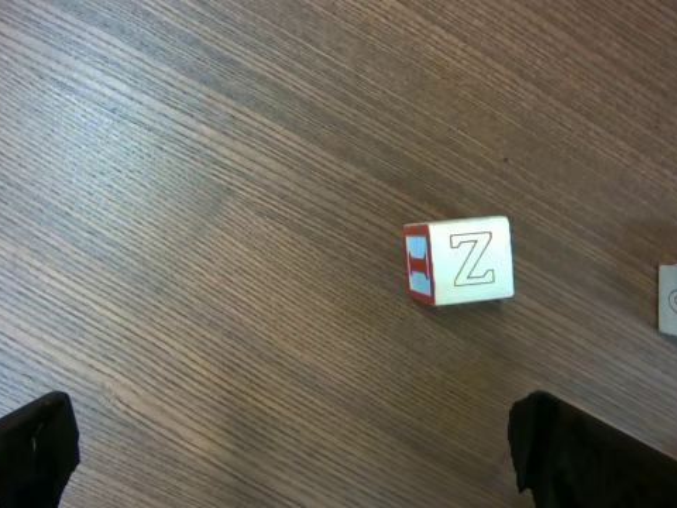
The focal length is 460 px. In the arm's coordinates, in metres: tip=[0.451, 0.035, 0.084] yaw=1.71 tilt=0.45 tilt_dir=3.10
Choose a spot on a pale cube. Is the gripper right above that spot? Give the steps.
Pale cube: at (459, 249)
Where the gripper would land: (280, 333)
Gap right in the picture ≈ 0.062 m
Gap up in the picture ≈ 0.035 m
Picture right, in the arm's axes = (cos(yaw), sin(yaw)) = (cos(1.71), sin(1.71)) = (-0.139, 0.990)
Picture up, in the arm's axes = (-sin(yaw), cos(yaw)) = (-0.990, -0.139)
Move = gap right × picture right + gap up × picture up = 0.062 × (-0.139, 0.990) + 0.035 × (-0.990, -0.139) = (-0.043, 0.057) m
New position = tip + move = (0.451, 0.035) + (-0.043, 0.057) = (0.408, 0.092) m
Distance to move = √((-0.043)² + 0.057²) = 0.071 m
Lined up (within 0.02 m)? 0.071 ≥ 0.02, so no
